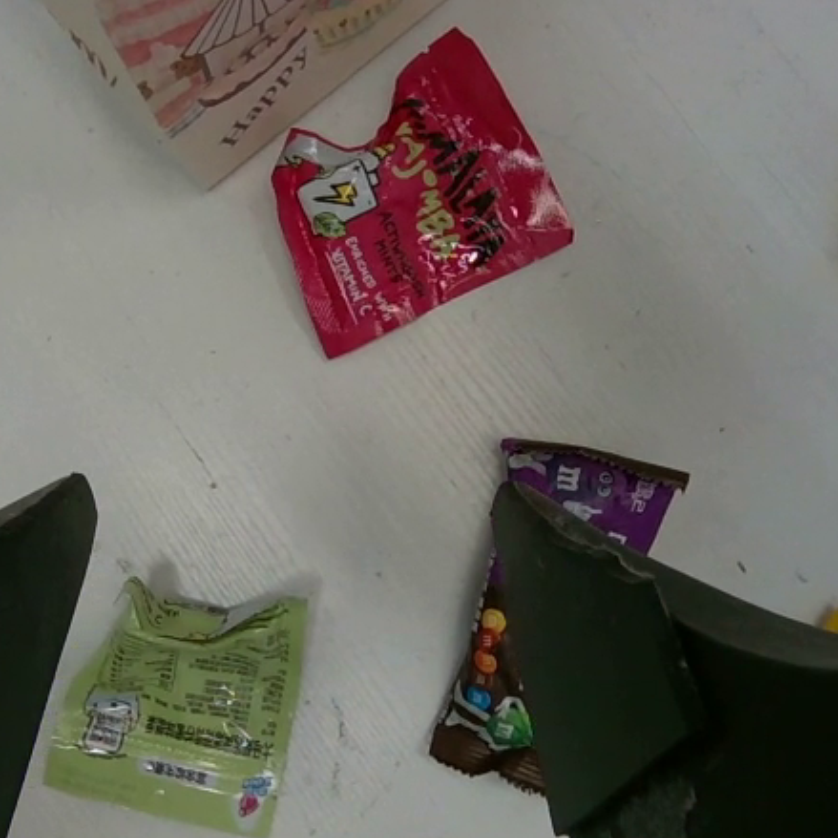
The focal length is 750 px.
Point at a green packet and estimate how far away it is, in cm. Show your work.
Location: (176, 720)
Endpoints: (78, 674), (290, 721)
Apparent size = √((290 − 78)² + (721 − 674)²) = 217 px
Physical size ≈ 8.4 cm
Depth = focal length × physical size / apparent size = 750 × 8.4 / 217 = 29.0 cm
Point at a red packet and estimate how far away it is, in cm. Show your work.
Location: (405, 222)
Endpoints: (288, 245), (523, 131)
Apparent size = √((523 − 288)² + (245 − 131)²) = 261 px
Physical size ≈ 9.6 cm
Depth = focal length × physical size / apparent size = 750 × 9.6 / 261 = 27.6 cm
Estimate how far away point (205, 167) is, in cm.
27.8
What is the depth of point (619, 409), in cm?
28.1
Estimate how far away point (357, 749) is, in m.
0.284
